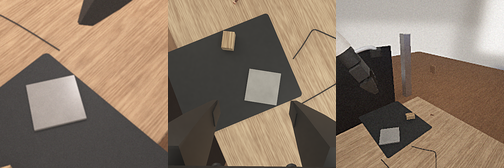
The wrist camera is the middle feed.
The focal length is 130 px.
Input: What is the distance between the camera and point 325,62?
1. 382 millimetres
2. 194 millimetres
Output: 1.
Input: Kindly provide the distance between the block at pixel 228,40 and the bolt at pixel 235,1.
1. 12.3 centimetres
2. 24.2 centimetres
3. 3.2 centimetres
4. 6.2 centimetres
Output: 1.
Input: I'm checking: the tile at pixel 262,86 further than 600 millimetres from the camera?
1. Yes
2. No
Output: 2.
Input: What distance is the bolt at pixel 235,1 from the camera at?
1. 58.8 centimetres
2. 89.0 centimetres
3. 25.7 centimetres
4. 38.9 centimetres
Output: 4.
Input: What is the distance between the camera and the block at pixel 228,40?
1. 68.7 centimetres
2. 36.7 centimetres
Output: 2.
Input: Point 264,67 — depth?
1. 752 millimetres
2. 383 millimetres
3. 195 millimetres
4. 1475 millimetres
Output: 2.
